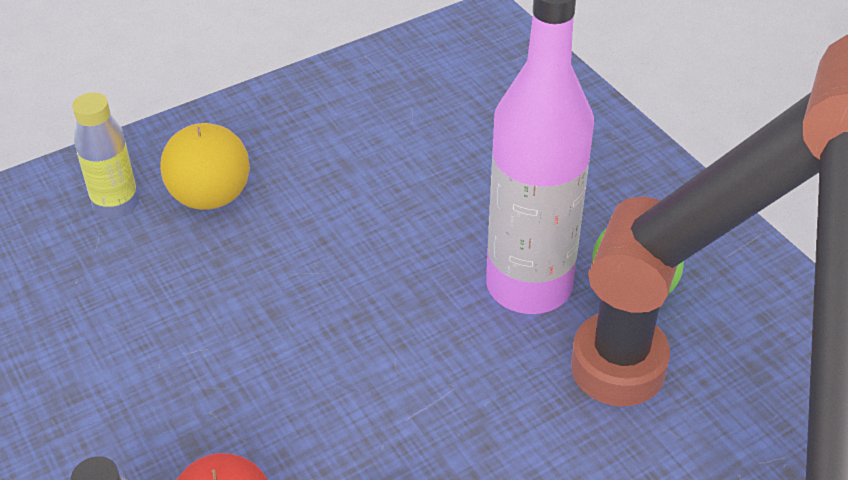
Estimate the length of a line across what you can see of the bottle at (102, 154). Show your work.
True size ~ 4.1 cm
Edges: (79, 160), (126, 149)
Size in pixels = sqrt((126 - 79)**2 + (160 - 149)**2) = 48 px
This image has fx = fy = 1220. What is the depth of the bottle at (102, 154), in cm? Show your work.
Distance = focal length * true size / size in pixels = 1220 * 4.1 / 48 = 104.2 cm
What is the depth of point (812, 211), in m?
2.166
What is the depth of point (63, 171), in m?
1.162
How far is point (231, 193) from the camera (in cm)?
109.6
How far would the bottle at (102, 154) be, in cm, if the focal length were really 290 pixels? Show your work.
Distance = focal length * true size / size in pixels = 290 * 4.1 / 48 = 24.8 cm
